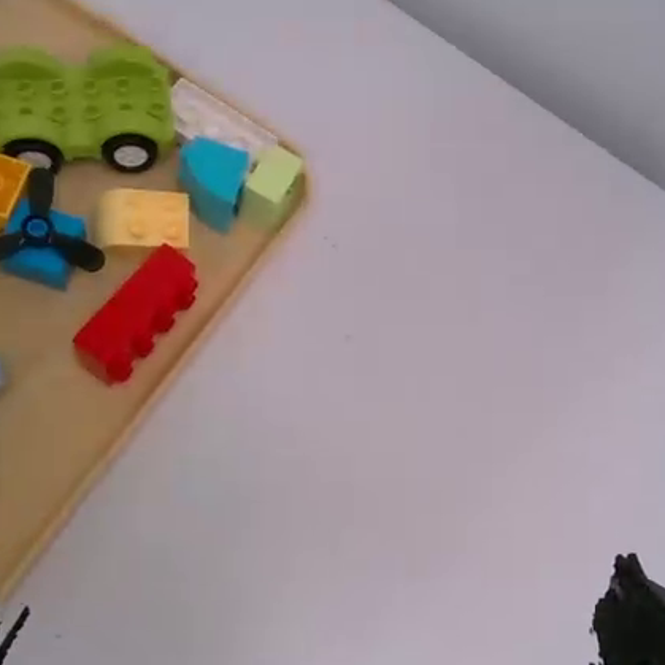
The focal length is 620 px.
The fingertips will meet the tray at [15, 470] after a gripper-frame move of 12 cm left, 8 cm down and 16 cm forward.
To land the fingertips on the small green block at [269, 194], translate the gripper 1 cm left, 2 cm up and 25 cm forward.
